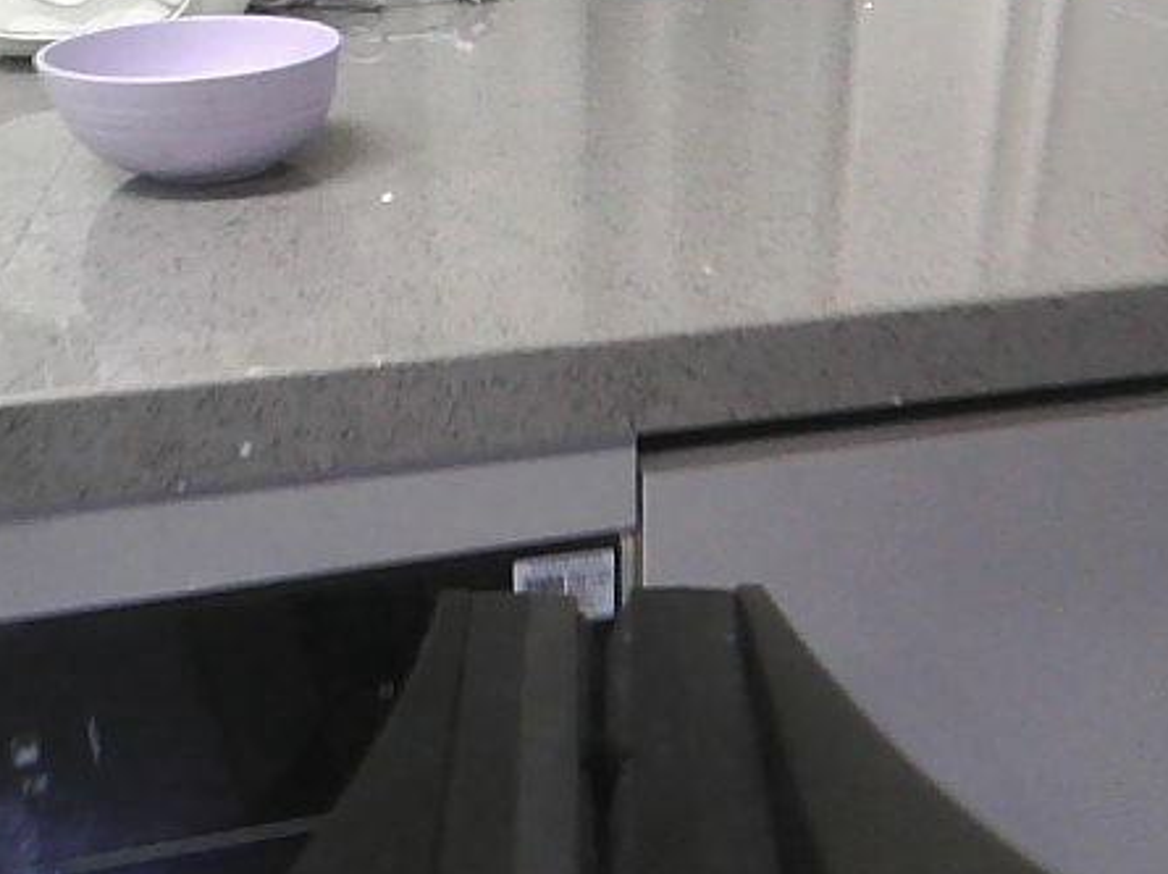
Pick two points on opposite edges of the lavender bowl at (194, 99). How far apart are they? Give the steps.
Physical span: about 11.7 cm
Endpoints: (51, 99), (332, 99)
Span in the image = 332 - 51 = 281 px
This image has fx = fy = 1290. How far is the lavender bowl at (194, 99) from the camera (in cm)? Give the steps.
Distance = focal length * physical span / span in the image = 1290 * 11.7 / 281 = 53.7 cm
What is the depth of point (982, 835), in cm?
8.0
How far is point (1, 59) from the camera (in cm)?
82.8
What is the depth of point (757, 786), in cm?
8.9
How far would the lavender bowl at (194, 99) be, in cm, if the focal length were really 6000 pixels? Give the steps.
Distance = focal length * physical span / span in the image = 6000 * 11.7 / 281 = 249.8 cm
